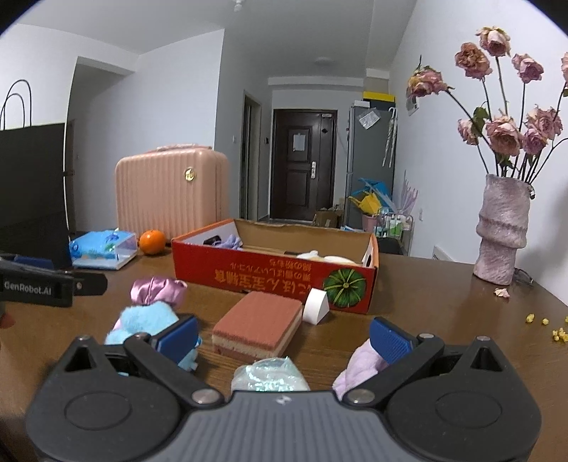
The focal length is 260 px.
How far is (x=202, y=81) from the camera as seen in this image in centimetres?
240.3

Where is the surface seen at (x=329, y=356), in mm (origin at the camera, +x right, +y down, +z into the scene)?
(48, 107, 268)

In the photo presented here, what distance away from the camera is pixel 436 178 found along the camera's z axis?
1420 mm

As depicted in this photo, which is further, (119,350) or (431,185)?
(431,185)

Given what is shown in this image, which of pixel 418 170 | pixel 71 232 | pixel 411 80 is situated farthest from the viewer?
pixel 71 232

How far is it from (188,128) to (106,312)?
9.457 feet

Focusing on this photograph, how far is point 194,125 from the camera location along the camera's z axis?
8.494 ft

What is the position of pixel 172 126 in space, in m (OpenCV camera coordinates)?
(-1.313, -1.521, 2.624)

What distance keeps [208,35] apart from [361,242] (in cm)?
323.1

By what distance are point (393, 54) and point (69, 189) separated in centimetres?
517.4

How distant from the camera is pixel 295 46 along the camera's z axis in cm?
267.5

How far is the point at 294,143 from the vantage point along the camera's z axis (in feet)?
14.895

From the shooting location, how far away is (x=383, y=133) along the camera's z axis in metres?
2.641

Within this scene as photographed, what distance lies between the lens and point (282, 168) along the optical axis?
4.723 meters

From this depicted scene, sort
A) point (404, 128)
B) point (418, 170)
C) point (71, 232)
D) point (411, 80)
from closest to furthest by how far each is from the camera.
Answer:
1. point (411, 80)
2. point (418, 170)
3. point (404, 128)
4. point (71, 232)

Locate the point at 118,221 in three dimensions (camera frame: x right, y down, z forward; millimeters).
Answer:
(-458, -97, 619)

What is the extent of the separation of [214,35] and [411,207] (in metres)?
2.869

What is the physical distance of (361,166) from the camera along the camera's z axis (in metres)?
2.822

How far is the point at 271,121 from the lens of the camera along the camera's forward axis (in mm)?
4417

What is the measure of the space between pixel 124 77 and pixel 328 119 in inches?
137.07

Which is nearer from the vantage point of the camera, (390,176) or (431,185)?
(431,185)

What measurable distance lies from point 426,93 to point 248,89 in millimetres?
3685

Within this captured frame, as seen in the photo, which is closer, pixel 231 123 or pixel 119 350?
pixel 119 350
